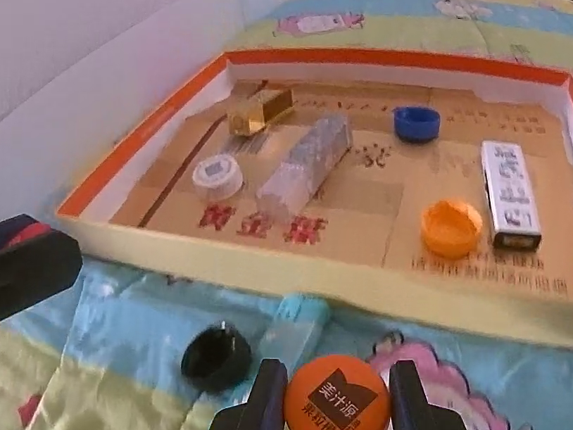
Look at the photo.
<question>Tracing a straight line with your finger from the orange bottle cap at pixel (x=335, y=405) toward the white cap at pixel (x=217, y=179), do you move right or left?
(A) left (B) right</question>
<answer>A</answer>
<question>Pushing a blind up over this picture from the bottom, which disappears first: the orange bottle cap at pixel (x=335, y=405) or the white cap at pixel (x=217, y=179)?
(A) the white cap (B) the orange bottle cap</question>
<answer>B</answer>
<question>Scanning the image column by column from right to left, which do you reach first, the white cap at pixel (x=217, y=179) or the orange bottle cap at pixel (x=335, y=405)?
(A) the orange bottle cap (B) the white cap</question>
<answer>A</answer>
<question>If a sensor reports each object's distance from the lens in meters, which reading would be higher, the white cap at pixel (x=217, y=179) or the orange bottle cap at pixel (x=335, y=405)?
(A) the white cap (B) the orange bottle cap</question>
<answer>A</answer>
